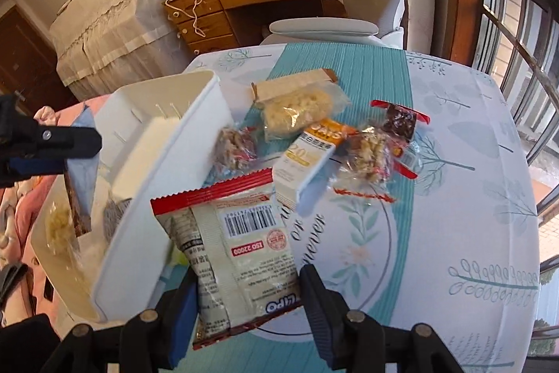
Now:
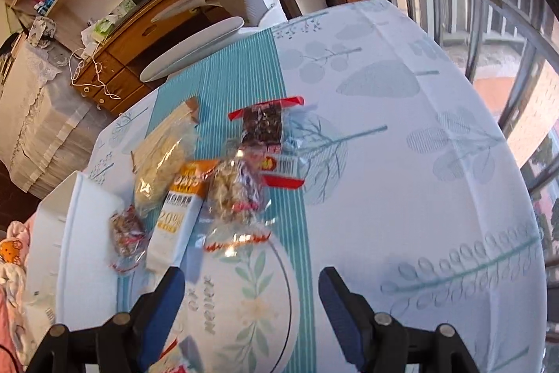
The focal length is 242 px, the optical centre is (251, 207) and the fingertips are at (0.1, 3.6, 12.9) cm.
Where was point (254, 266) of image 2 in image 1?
[366, 221]
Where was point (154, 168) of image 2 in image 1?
[301, 106]
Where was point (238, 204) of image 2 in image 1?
[378, 168]
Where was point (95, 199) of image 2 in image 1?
[217, 105]
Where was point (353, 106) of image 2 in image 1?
[456, 143]
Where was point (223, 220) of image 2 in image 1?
[358, 174]
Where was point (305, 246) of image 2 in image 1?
[408, 223]
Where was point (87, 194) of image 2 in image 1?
[214, 96]
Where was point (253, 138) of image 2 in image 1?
[391, 128]
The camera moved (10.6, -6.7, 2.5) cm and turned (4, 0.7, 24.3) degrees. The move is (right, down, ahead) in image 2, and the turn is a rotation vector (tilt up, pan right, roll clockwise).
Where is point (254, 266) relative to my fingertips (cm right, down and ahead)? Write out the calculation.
Same point in image 1: (366, 221)
Lens distortion: too large to triangulate
Depth ~ 19.3 cm
Right of the camera = (x - centre x) * depth / focal length = (254 - 251) * 19.3 / 242 = 0.2 cm
Down from the camera = (y - centre y) * depth / focal length = (266 - 207) * 19.3 / 242 = 4.7 cm
From the fingertips = (right, down, depth) - fingertips = (0.2, 4.7, 19.3) - (0.1, 3.6, 12.9) = (0.1, 1.1, 6.4) cm
Between the fingers? no
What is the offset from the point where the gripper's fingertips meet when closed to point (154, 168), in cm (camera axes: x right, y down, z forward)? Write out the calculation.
Same point in image 1: (301, 106)
Lens distortion: too large to triangulate
Depth ~ 23.2 cm
Right of the camera ~ -10.0 cm
Down from the camera ~ -4.0 cm
From the fingertips = (right, down, depth) - fingertips = (-10.0, -4.0, 23.2) - (0.1, 3.6, 12.9) = (-10.1, -7.6, 10.3) cm
Between the fingers? no
